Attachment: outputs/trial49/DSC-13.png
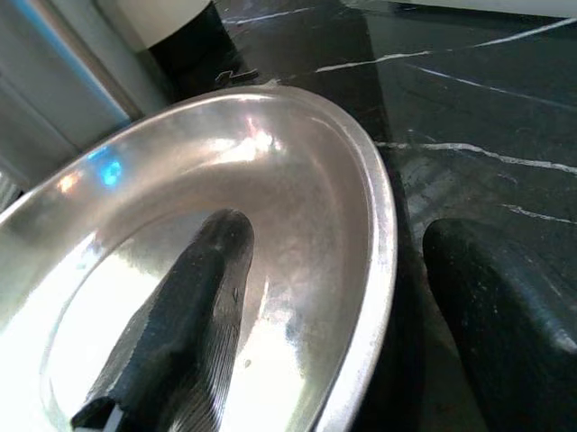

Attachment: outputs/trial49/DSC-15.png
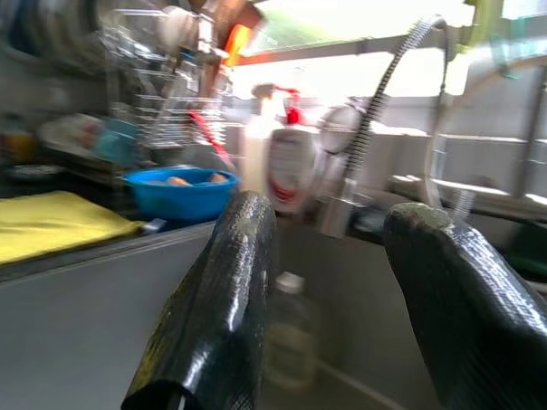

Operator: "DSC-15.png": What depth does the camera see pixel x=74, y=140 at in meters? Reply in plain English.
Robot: It's roughly 0.788 m from the lens.
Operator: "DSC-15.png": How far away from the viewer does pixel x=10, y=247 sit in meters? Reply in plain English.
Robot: Depth: 0.401 m.
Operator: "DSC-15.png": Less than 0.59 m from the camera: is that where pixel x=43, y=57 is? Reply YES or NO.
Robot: NO
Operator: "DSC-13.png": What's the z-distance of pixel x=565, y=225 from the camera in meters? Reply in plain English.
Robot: The camera is 0.108 m from pixel x=565, y=225.
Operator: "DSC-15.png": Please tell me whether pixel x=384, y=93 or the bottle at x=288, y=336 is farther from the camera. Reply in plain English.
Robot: The bottle at x=288, y=336, it's more distant.
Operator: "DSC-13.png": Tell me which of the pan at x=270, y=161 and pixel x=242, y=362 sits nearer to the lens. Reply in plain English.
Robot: The nearer one is pixel x=242, y=362.
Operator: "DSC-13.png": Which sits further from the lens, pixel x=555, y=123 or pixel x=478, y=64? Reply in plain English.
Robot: It's pixel x=478, y=64.
